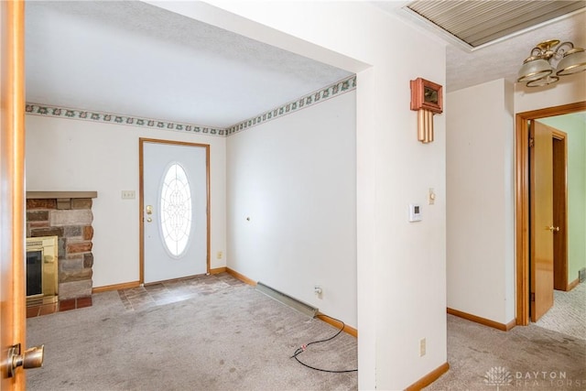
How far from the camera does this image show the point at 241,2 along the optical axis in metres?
1.21

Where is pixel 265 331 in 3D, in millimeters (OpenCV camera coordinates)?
(-253, 1238, 2779)

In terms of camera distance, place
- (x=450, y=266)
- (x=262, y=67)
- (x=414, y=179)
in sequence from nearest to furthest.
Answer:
(x=414, y=179) < (x=262, y=67) < (x=450, y=266)

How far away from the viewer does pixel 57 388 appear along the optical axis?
2.01 metres

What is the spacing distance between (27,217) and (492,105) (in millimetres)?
4997

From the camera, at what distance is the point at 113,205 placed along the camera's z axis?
3.99 meters

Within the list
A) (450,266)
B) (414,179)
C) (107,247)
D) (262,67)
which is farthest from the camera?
(107,247)

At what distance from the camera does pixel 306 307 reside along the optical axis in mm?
3215

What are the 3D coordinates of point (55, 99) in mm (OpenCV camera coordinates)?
(-2575, -1042, 3320)

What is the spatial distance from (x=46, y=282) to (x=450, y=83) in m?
4.80

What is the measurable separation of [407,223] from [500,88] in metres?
1.87

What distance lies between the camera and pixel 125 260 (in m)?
4.08

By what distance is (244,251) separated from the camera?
4.43 m

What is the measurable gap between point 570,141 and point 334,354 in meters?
4.10

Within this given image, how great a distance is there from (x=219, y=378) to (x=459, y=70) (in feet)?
9.93

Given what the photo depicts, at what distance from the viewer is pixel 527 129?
2.95 metres

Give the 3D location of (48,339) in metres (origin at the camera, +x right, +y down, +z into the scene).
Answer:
(-2.12, 1.25, 2.67)

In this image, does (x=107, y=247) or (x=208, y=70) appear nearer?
(x=208, y=70)

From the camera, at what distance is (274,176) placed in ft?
12.3

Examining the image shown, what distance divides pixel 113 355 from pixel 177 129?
3.02m

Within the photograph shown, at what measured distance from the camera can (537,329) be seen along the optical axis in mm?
2805

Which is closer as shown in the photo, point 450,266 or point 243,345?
point 243,345

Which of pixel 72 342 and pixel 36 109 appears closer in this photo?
pixel 72 342
